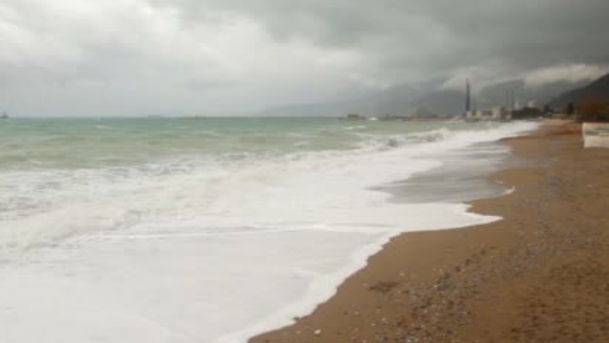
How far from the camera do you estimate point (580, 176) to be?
15267mm

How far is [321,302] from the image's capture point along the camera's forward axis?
5034 millimetres

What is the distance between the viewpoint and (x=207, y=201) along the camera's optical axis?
1168cm

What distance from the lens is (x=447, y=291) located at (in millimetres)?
5083

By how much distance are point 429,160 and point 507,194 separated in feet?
36.7

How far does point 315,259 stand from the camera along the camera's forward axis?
6.67 metres

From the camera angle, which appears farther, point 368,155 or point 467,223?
point 368,155

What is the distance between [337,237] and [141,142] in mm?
30416

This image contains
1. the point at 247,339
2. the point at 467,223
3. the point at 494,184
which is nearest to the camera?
the point at 247,339

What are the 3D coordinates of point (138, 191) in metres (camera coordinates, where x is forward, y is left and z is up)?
(13.16, 4.78, -0.56)

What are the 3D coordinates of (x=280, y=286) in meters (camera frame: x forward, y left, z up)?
(5.60, 0.29, -1.37)

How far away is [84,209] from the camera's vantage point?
10.4 m

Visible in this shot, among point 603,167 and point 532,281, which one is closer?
point 532,281

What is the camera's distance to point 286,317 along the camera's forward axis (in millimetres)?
4674

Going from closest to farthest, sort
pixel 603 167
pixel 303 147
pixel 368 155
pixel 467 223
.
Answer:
1. pixel 467 223
2. pixel 603 167
3. pixel 368 155
4. pixel 303 147

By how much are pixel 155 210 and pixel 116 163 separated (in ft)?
37.9

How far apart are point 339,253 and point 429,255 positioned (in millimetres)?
1306

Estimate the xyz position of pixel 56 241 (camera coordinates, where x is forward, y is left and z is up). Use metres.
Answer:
(7.79, 4.19, -1.18)

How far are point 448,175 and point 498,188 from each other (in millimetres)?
3654

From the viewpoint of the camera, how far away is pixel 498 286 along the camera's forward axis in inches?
206

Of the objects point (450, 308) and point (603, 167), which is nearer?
point (450, 308)

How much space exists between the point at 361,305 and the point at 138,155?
2192 centimetres

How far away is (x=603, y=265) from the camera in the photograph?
5.86 meters
